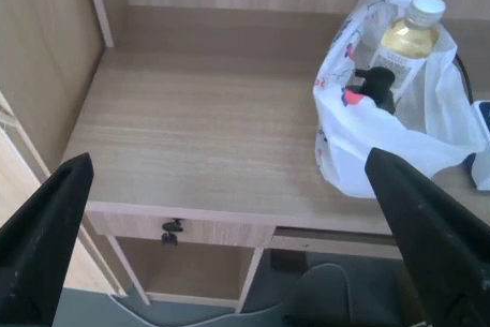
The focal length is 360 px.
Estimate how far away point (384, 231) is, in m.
0.476
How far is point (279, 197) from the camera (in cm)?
48.3
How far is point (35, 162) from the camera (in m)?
0.510
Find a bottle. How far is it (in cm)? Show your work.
Location: (411, 36)
Endpoints: (388, 30), (427, 56)
Apparent span = sqrt((427 - 388)^2 + (56 - 30)^2) = 47 px
Actual span ≈ 5.9 cm
Depth = focal length * actual span / apparent span = 360 * 5.9 / 47 = 45.2 cm
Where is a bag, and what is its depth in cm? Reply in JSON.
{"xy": [442, 144], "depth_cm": 40.6}
